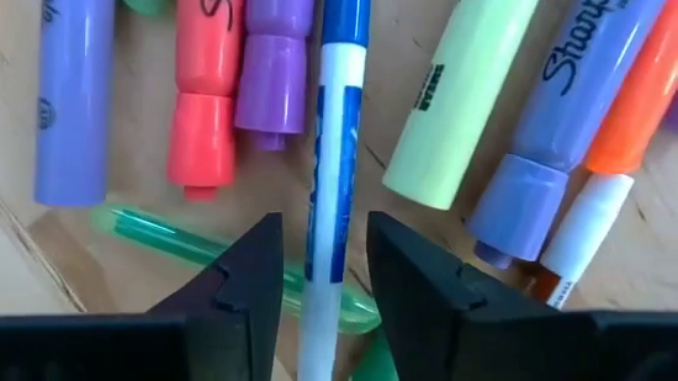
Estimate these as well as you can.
How far does the thin blue-and-white pen at (329,122) sit from the gripper fingertips in cm? Just the number.
=> 3.1
